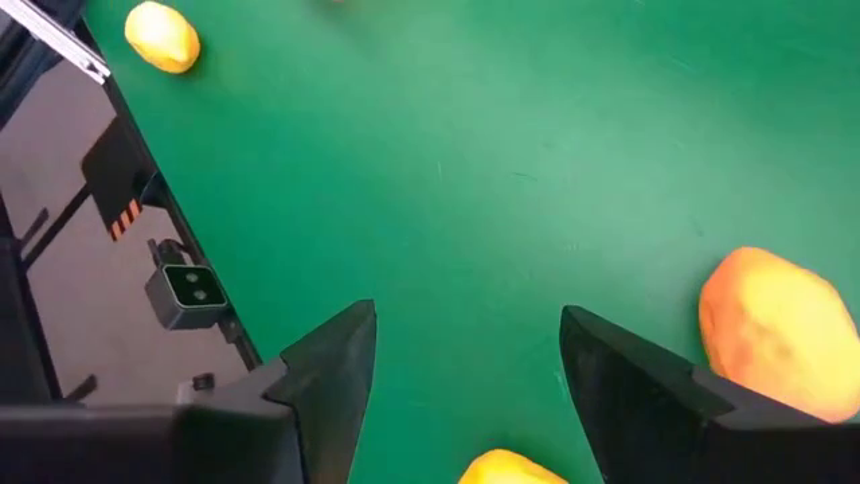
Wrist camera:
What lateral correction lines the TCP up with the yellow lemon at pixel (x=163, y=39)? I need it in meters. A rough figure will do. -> left by 0.25
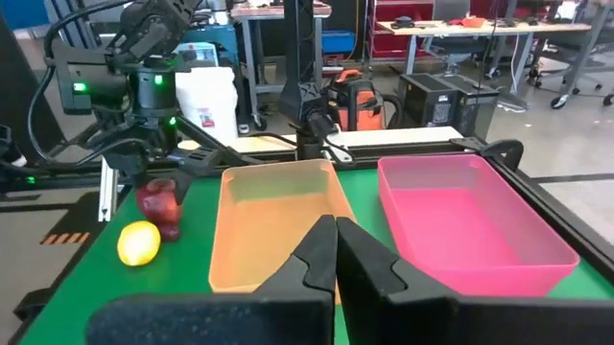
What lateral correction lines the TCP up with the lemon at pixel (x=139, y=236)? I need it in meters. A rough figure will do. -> left by 0.24
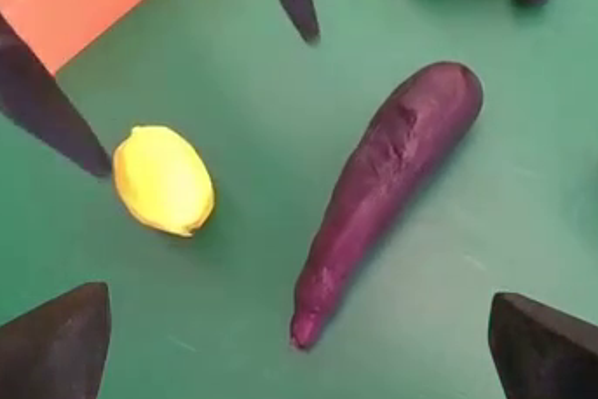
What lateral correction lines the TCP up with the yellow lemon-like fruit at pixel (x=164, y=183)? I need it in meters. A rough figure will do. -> left by 0.06
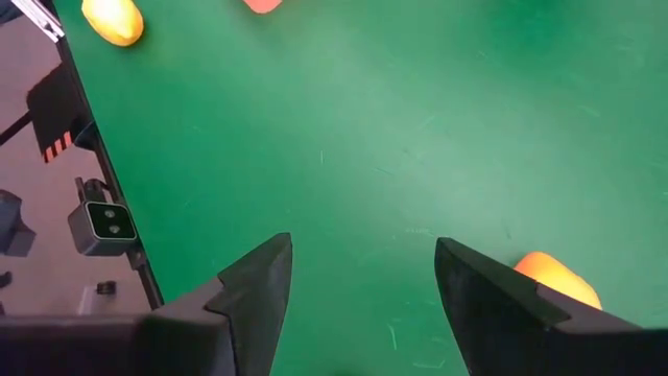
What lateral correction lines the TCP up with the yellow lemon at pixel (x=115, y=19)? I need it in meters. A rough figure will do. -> left by 0.25
